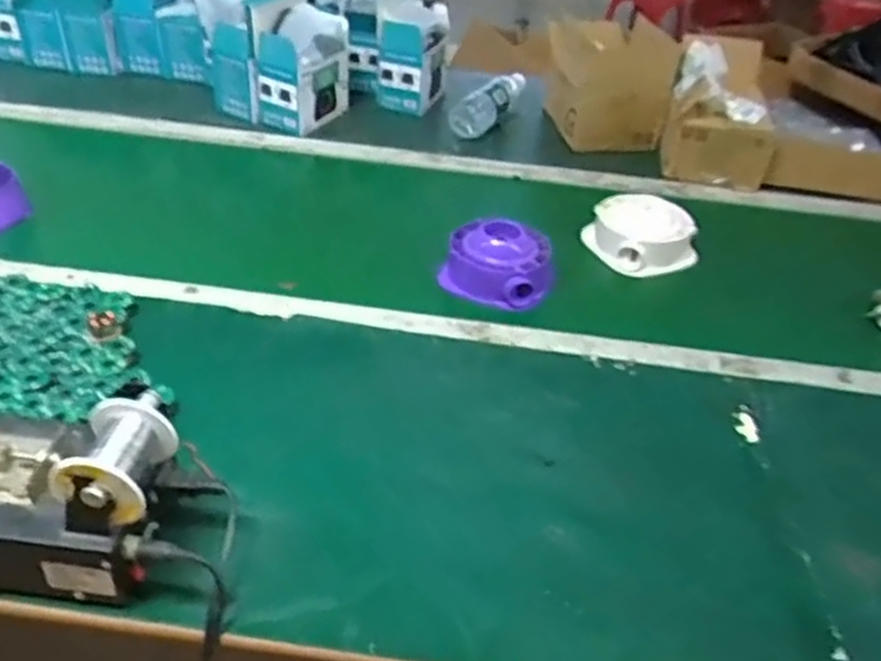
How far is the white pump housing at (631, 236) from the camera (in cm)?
108.4
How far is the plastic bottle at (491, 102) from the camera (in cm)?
139.1
